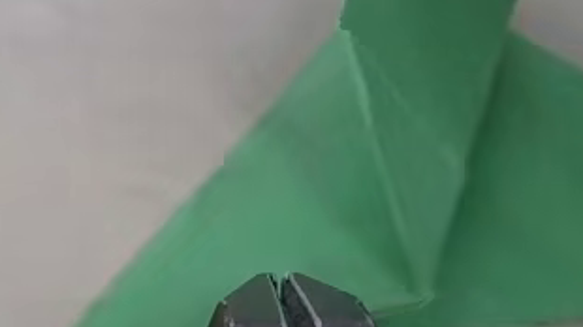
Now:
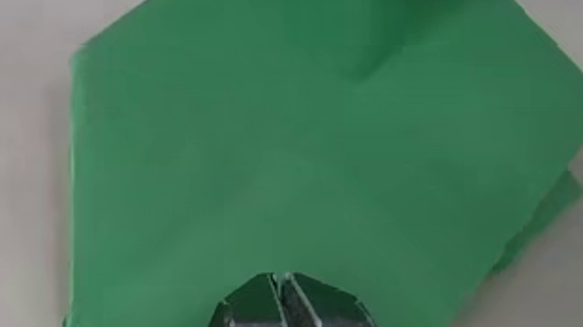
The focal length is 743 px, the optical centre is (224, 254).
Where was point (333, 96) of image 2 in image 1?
[470, 30]
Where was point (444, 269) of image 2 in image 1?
[551, 174]
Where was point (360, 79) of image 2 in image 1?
[493, 19]
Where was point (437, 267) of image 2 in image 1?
[545, 172]
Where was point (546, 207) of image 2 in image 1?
out of view
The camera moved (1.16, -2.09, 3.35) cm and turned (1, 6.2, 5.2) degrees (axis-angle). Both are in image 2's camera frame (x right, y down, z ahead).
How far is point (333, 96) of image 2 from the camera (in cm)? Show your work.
In image 1: (470, 30)
Lens distortion: small
Corrected for the turn = (470, 30) rotated by (-1, -6.2, -5.2) degrees = (363, 33)
Disparity in y = 33 - 96 = -63 px
Pixels from centre = 33 - 254 = -221 px
Depth = (focal length * move down - pixels from centre * move ahead) / disparity = (743 * (-2.09) - (-221) * 3.35) / (-63) = (-1552.87 - (-740.35)) / (-63) = -812.52 / (-63) = 12.9 cm
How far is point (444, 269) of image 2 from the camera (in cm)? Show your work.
In image 1: (551, 174)
Lens distortion: small
Corrected for the turn = (551, 174) rotated by (-1, -6.2, -5.2) degrees = (451, 165)
Disparity in y = 165 - 269 = -104 px
Pixels from centre = 165 - 254 = -89 px
Depth = (focal length * move down - pixels from centre * move ahead) / disparity = (743 * (-2.09) - (-89) * 3.35) / (-104) = (-1552.87 - (-298.15)) / (-104) = -1254.72 / (-104) = 12.1 cm
